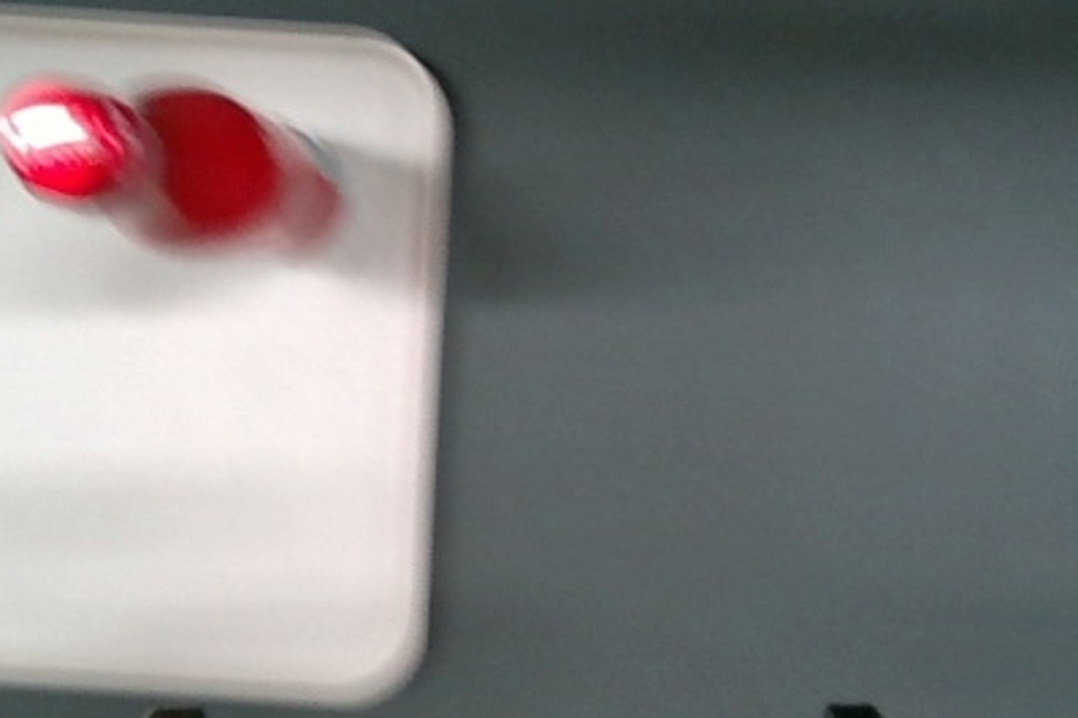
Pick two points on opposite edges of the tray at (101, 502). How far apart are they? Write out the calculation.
Physical size ≈ 27.3 cm
Opposite edges: (36, 685), (78, 15)
Size in the image = √((78 - 36)² + (685 - 15)²) = 671 px
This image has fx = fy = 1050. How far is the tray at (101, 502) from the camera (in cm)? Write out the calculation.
Distance = focal length · physical size / size in the image = 1050 · 27.3 / 671 = 42.7 cm
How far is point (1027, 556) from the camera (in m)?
0.434
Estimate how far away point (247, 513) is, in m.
0.425
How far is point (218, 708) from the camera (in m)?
0.432
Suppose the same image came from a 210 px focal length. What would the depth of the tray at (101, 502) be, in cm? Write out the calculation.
Distance = focal length · physical size / size in the image = 210 · 27.3 / 671 = 8.5 cm
